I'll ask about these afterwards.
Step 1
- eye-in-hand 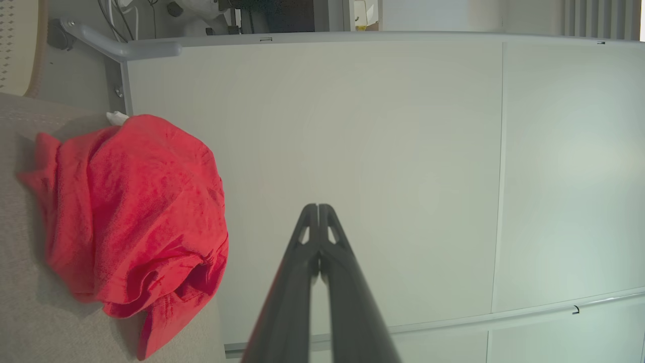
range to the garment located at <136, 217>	20 cm
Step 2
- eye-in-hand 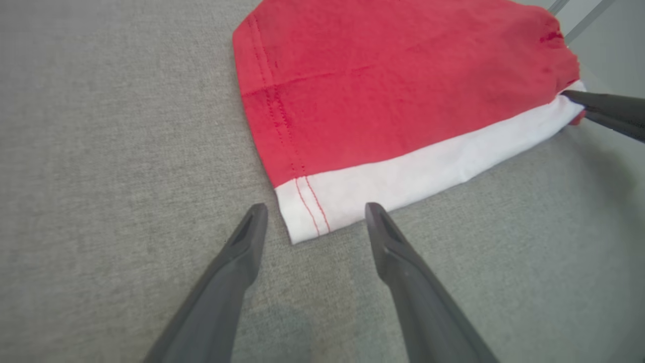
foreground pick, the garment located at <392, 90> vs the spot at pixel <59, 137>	the spot at pixel <59, 137>
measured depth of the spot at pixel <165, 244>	9 cm
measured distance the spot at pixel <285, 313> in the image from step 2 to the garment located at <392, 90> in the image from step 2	13 cm
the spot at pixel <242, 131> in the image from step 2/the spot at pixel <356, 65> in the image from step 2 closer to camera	the spot at pixel <242, 131> in the image from step 2
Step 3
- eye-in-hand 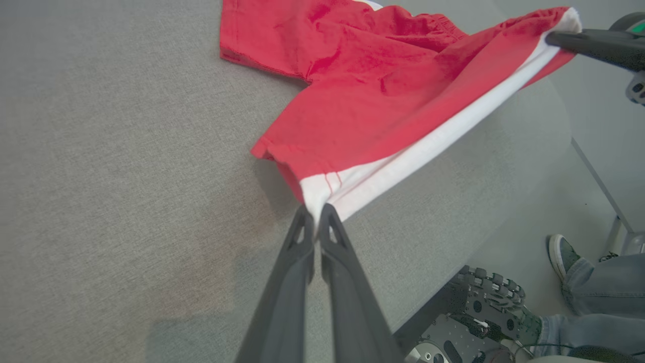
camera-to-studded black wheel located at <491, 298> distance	46 cm
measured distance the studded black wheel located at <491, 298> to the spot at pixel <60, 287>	61 cm
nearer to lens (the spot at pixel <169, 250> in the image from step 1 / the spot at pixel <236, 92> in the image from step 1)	the spot at pixel <169, 250> in the image from step 1
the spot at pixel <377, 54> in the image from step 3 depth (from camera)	29 cm
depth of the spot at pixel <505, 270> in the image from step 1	84 cm
